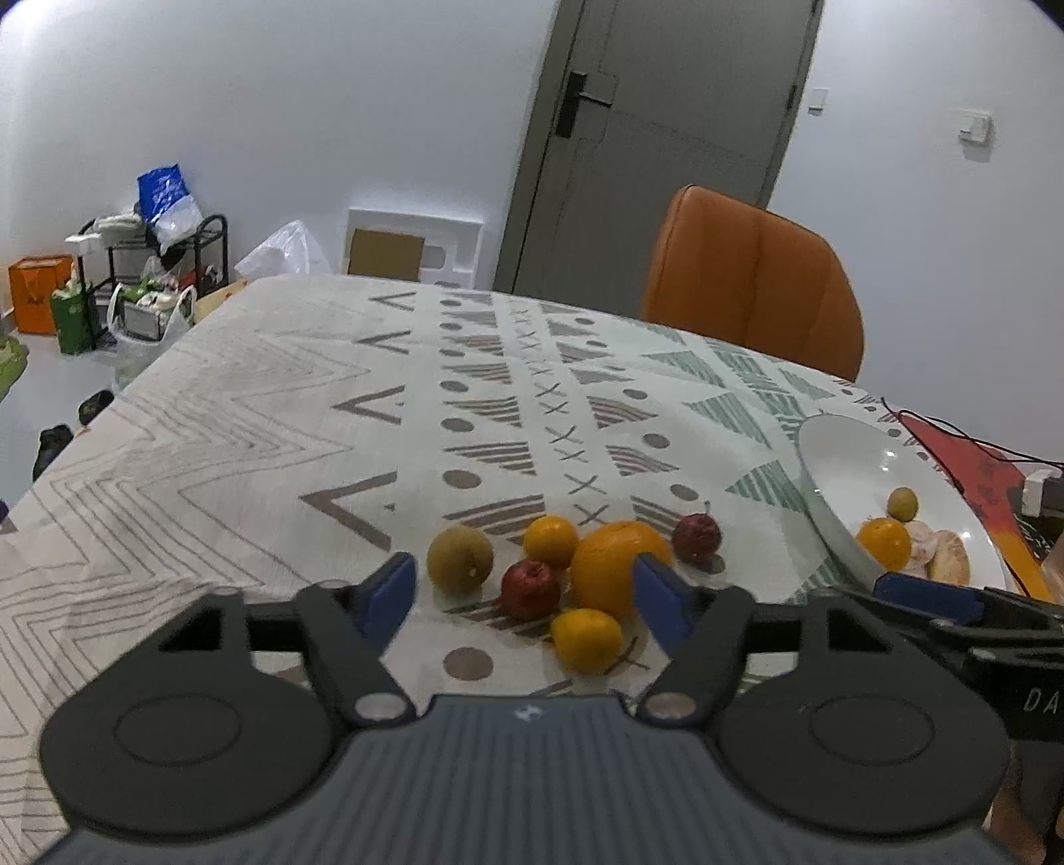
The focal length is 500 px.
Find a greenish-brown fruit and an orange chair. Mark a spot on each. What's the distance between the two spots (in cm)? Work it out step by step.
Greenish-brown fruit: pixel (459, 559), depth ≈ 18.5 cm
Orange chair: pixel (752, 280), depth ≈ 74.1 cm
Offset across the image ≈ 51.7 cm
Depth offset = 74.1 - 18.5 = 55.6 cm
Distance = sqrt(offset across the image^2 + depth offset^2) = sqrt(51.7^2 + 55.6^2) = 75.9 cm
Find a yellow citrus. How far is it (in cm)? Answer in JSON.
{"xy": [587, 641], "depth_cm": 17.2}
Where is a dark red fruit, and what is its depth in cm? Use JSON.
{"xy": [695, 537], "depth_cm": 22.8}
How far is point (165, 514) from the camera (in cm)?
17.8
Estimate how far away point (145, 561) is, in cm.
15.7
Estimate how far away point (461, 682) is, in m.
0.162
